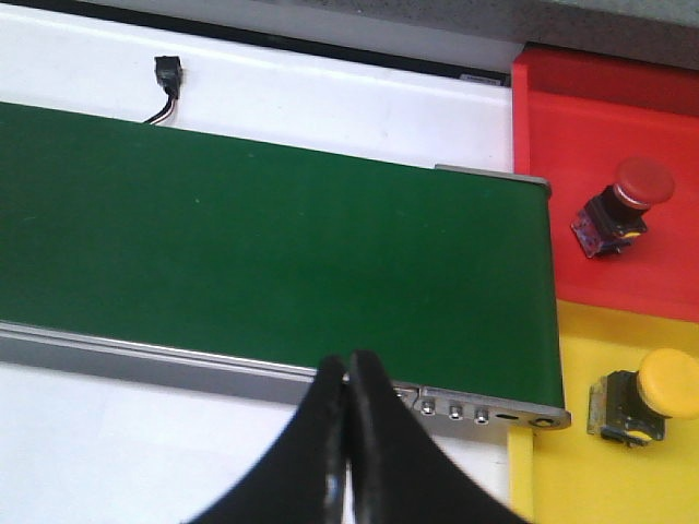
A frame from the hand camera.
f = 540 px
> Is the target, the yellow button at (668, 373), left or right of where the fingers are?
right
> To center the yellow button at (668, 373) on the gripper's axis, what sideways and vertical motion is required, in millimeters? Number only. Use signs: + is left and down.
-167, 92
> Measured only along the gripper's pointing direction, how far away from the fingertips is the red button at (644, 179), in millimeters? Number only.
254
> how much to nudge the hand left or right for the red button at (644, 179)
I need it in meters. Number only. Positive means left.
-0.192
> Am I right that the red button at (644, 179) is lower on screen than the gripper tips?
no
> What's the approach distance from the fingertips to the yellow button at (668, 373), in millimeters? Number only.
149
